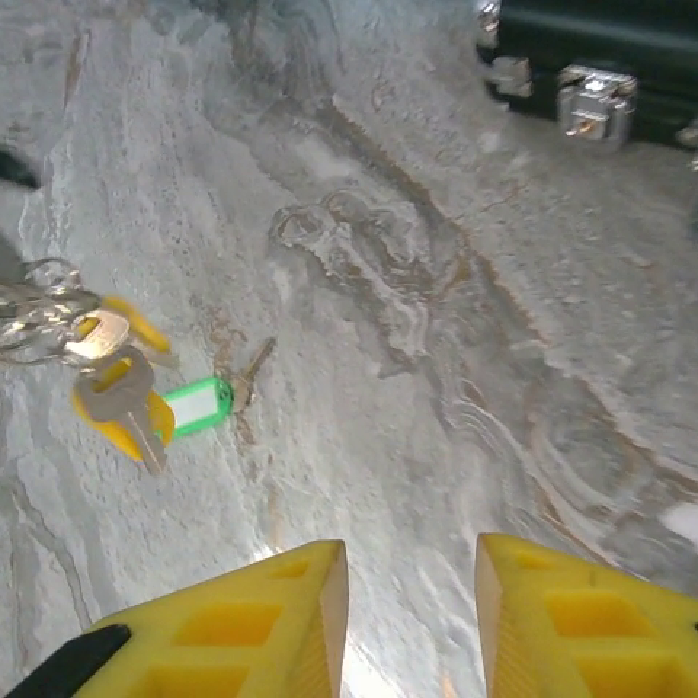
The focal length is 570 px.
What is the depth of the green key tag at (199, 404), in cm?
27.3
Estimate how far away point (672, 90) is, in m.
0.190
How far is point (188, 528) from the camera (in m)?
0.260
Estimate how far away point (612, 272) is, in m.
0.230
